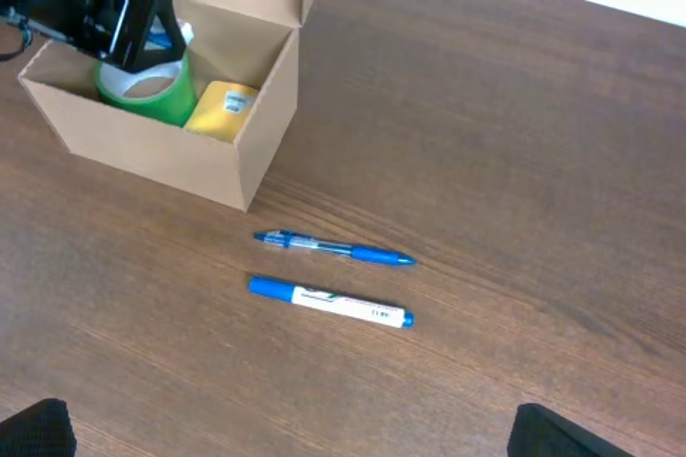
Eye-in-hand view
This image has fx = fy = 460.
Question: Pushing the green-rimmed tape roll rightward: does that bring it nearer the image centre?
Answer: yes

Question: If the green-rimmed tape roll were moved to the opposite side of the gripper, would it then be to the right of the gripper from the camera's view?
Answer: yes

